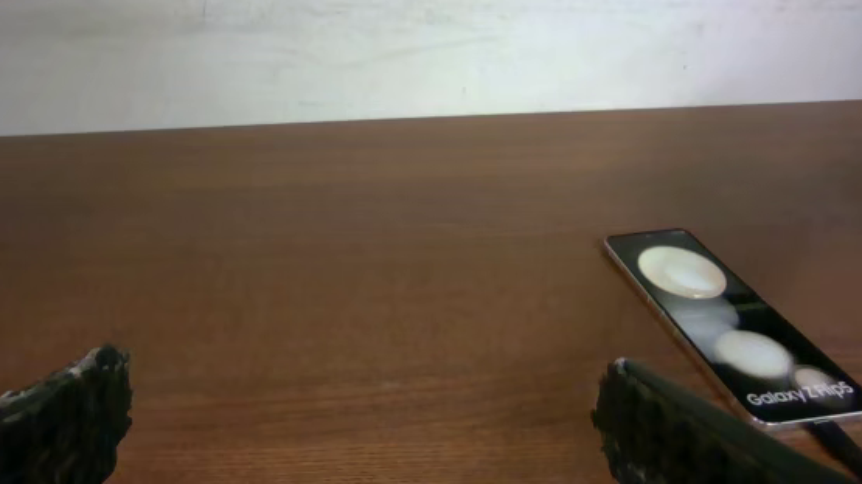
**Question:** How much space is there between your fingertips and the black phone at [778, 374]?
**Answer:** around 0.31 metres

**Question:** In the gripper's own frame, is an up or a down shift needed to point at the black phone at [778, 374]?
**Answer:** down

